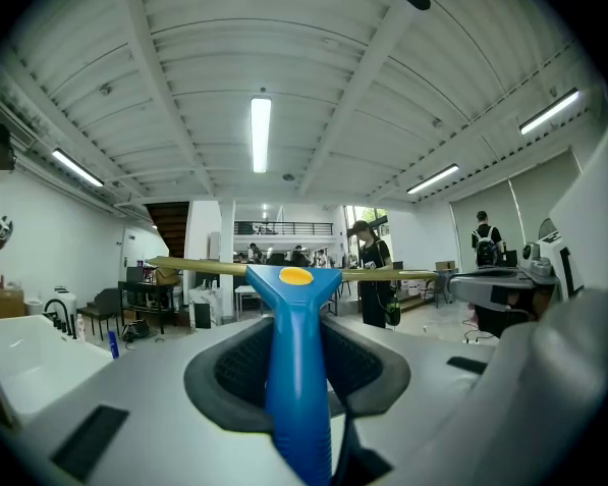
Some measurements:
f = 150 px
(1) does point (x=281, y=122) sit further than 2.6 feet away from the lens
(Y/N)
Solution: Y
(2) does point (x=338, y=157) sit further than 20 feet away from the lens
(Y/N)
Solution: N
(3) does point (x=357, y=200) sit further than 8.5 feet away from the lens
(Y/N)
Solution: Y
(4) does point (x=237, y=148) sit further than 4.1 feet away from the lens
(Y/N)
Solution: Y
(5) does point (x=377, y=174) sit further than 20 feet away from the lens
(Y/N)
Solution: N
